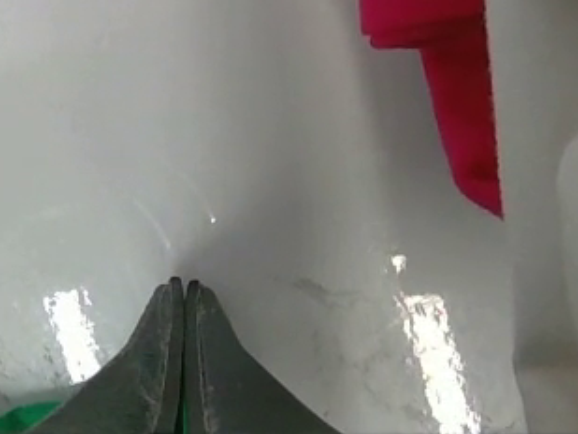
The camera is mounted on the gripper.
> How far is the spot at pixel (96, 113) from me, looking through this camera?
Its depth is about 5.7 inches.
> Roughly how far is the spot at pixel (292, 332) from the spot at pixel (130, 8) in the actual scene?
The distance is about 2.9 inches.
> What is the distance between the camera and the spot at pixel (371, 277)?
Maybe 5.9 inches.
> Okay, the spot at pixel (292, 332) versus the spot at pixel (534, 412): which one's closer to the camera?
The spot at pixel (534, 412) sits closer.
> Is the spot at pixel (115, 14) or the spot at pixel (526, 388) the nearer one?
The spot at pixel (526, 388) is closer to the camera.
